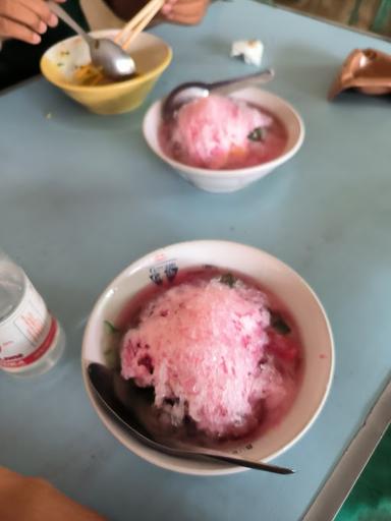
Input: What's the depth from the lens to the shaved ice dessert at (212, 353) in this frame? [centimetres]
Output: approximately 43.1 centimetres
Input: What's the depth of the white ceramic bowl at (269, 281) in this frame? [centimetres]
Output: approximately 47.6 centimetres
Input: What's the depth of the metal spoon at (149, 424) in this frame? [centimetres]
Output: approximately 42.7 centimetres
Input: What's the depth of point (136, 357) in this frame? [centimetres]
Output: approximately 44.0 centimetres
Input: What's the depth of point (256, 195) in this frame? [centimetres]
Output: approximately 61.8 centimetres
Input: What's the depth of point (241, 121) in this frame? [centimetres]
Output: approximately 60.9 centimetres
